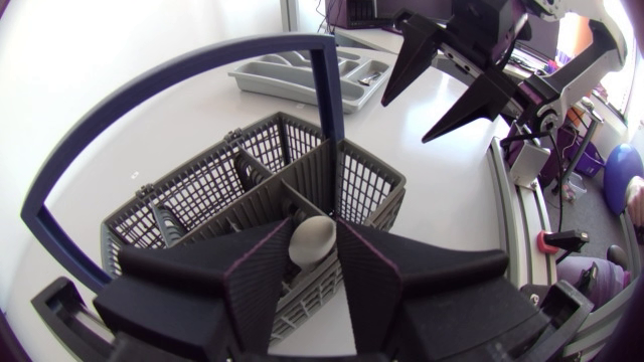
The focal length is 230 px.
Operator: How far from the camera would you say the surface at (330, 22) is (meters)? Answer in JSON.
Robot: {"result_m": 1.206}
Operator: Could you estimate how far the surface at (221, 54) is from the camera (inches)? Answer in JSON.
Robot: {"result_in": 3.5}
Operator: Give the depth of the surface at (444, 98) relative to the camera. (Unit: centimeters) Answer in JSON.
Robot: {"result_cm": 49.1}
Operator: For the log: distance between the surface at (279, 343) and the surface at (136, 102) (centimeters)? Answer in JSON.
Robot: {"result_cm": 22.2}
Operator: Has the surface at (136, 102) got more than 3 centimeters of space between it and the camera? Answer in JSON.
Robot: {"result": true}
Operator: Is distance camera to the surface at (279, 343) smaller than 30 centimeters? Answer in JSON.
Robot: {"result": true}
